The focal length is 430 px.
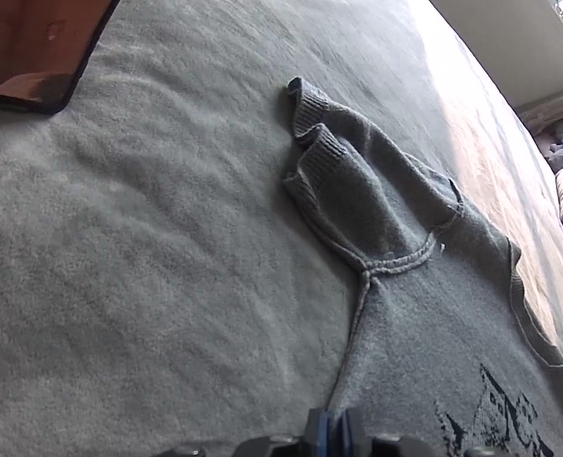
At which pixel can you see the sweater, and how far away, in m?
(425, 314), 0.247 m

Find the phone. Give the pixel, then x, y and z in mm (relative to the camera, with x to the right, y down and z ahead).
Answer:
[30, 0], at (-91, -86, 121)

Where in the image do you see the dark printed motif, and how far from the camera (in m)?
(500,424), 0.258 m

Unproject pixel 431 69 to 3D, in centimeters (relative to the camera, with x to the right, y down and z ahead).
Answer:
(22.8, -26.3, 63.4)

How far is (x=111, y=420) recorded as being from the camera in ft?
0.371

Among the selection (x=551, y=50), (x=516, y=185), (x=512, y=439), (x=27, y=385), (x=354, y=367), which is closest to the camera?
(x=27, y=385)

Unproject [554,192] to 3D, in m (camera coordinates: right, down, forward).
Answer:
(0.801, -0.144, 1.116)

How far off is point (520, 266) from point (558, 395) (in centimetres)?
16.9

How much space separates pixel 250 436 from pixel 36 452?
75 millimetres

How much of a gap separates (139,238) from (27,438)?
8.0 centimetres

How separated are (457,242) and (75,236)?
0.283m

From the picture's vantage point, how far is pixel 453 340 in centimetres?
26.1

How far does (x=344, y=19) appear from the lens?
1.474 feet

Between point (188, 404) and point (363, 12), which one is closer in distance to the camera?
point (188, 404)

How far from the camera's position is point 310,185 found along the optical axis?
22.6 cm

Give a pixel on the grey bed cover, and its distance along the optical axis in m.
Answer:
(76, 256), 0.133 m

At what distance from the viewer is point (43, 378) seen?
107mm

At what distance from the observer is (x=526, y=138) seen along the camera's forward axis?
1.194 metres

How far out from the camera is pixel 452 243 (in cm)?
32.2

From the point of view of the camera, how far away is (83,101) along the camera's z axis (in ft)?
0.550

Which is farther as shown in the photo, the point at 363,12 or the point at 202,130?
the point at 363,12
